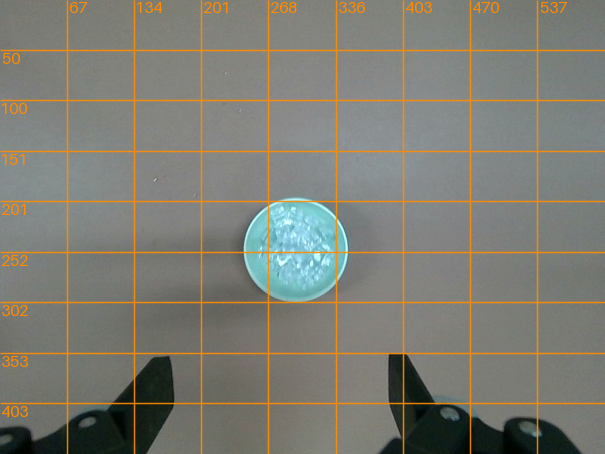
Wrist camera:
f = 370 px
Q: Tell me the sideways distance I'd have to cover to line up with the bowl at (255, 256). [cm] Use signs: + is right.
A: -5.2
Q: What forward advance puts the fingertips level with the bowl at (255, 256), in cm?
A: 32.3
